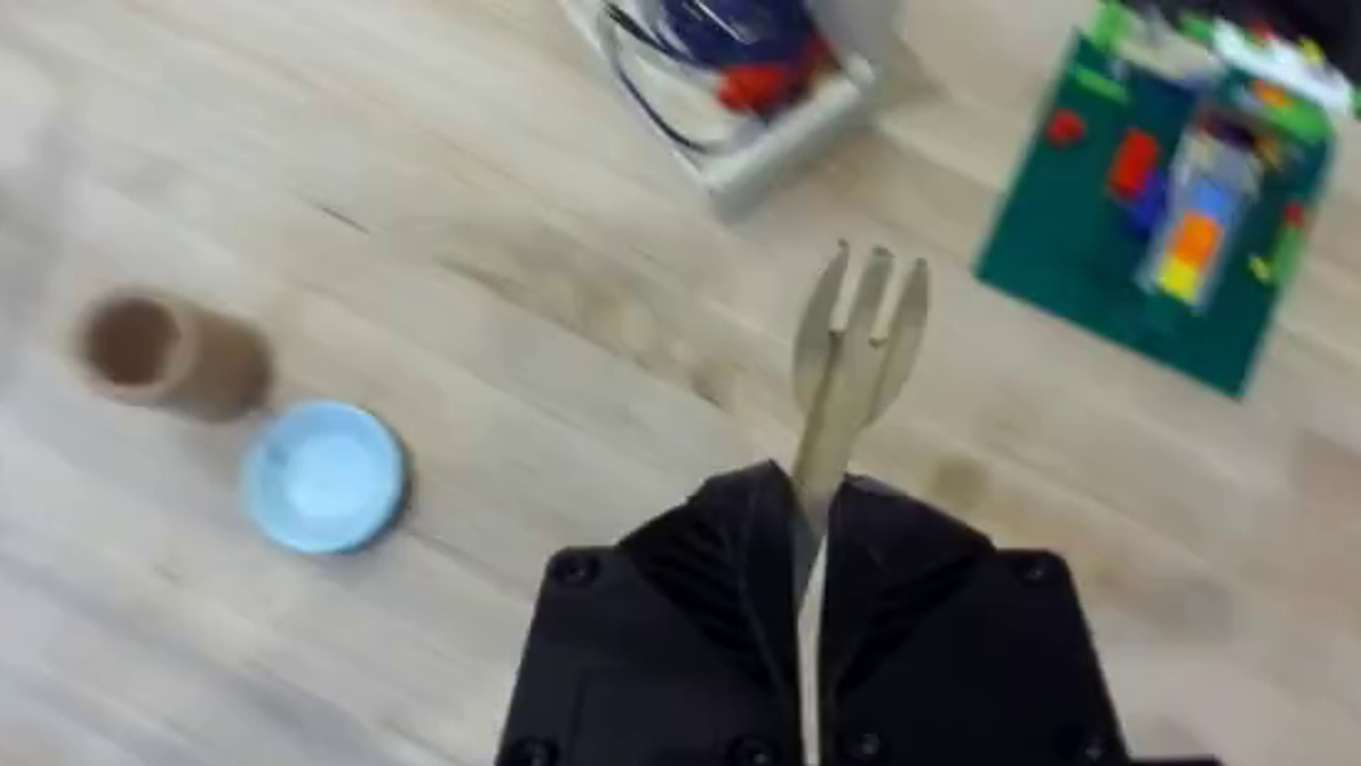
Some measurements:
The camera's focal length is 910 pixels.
- To pick up the light-blue dish, how wide is it across, in millimeters? Reply in plain English.
- The light-blue dish measures 86 mm across.
- What's the z-distance of the container from the camera, in millimeters? Reply in plain English.
- The distance between the lens and the container is 463 mm.
- What distance is there between the light-blue dish at (325, 479) and the container at (145, 350), in millimeters? Reply in plain English.
- The direct distance between the light-blue dish and the container works out to 109 mm.
- what depth is the light-blue dish at
[millimeters] Reply in plain English.
- From the lens, the light-blue dish is about 478 mm away.
